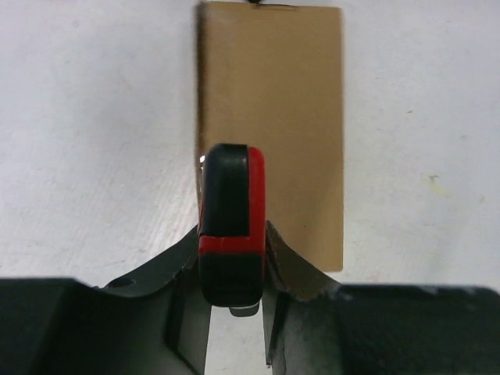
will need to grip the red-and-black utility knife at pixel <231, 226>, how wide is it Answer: 20 mm
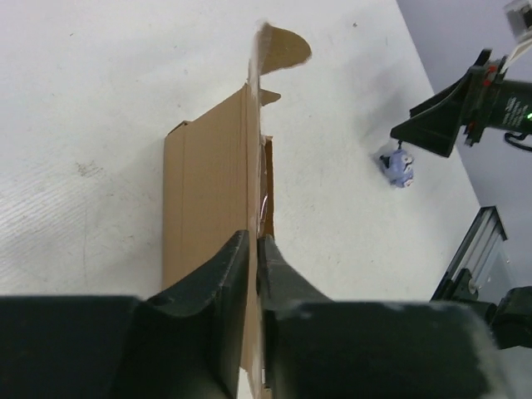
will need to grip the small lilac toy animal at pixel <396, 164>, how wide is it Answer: 46 mm
